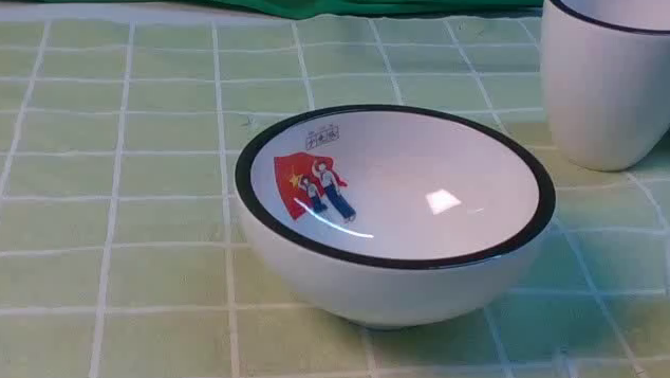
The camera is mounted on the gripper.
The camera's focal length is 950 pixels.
Input: Guess how far the flag bowl at x=396, y=208 is from the lens. Give it in cm. Round it. Answer in JSON.
Output: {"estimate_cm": 38}
Input: The spot at pixel x=659, y=272 is it farther from camera than the spot at pixel x=11, y=99? Answer in JSON.
Output: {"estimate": false}
Input: Which has more distance from the camera: the spot at pixel x=179, y=31 or the black-rimmed cup at x=629, y=71? Answer in JSON.
Output: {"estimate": "spot at pixel x=179, y=31"}
Input: What margin of depth does the spot at pixel x=282, y=60 have over the spot at pixel x=532, y=216, in cm? Round it. Answer in JSON.
Output: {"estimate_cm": 22}
Input: I need to know which is nearer the camera, the spot at pixel x=594, y=261 or the spot at pixel x=20, y=361. Answer in JSON.
Output: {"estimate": "spot at pixel x=20, y=361"}
Input: Please determine how far apart the spot at pixel x=594, y=261 and the spot at pixel x=11, y=99 are. Give it in cm. Round it. Answer in JSON.
Output: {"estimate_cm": 29}
Input: Roughly how far is the flag bowl at x=396, y=208 from the black-rimmed cup at x=629, y=71 in the actual scene, in cm? Round it. Answer in JSON.
Output: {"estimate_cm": 12}
